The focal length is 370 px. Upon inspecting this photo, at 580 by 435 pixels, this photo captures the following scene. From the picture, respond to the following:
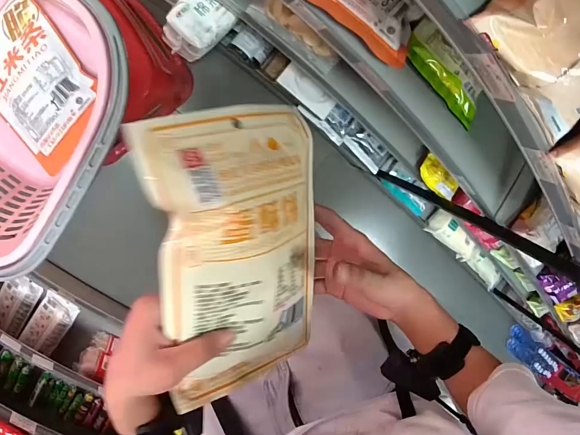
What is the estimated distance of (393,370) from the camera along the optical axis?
14.02 inches

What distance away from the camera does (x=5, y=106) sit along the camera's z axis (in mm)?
424

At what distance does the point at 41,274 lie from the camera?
864mm

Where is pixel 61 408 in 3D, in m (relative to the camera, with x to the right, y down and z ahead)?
(-0.575, 0.497, 0.706)

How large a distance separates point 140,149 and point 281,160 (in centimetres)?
10.7

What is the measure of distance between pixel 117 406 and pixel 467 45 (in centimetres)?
40.0

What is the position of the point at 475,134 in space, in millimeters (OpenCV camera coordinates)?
(322, -140, 567)

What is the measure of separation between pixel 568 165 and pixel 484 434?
274 millimetres

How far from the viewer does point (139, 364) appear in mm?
236

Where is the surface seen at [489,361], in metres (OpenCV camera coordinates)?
(0.198, 0.146, 0.307)

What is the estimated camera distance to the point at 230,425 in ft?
1.388

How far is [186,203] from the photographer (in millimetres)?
217

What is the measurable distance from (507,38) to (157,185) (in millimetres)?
276

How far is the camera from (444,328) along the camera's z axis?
31.5cm

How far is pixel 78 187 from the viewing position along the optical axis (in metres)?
0.290

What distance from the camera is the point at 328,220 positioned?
336 mm
